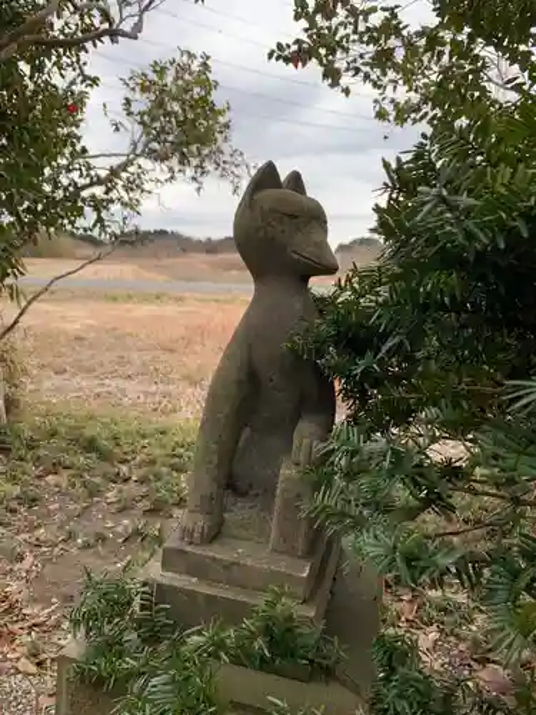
[INFO] the stone fox statue at (x=262, y=359) long side: 0.60 metres
